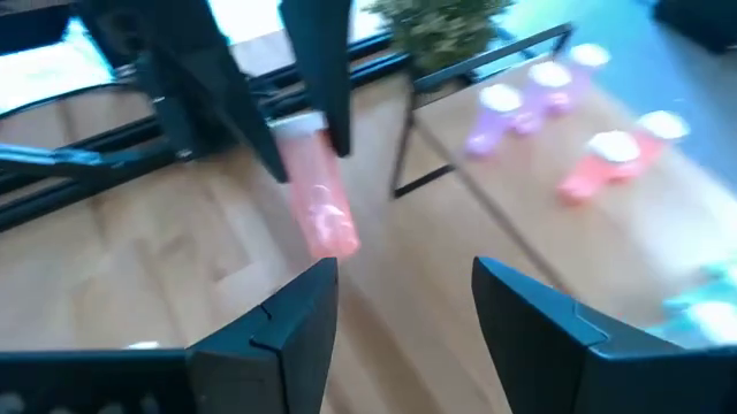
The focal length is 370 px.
If you set aside whichever of the pink bottle at column 320, row 211 and the white cap at column 613, row 145 is farther from the camera, is the white cap at column 613, row 145 what remains?
no
In this photo, which way should my eyes move to go from the pink bottle at column 320, row 211 to the white cap at column 613, row 145, left or right?
right
If every pixel's x were replaced by width minus x, which side would the white cap at column 613, row 145 land on, left or right?
left
If the robot must leave behind whichever item appears nearer the top of the photo, which of the white cap at column 613, row 145 or the pink bottle at column 320, row 211 does it take?
the pink bottle
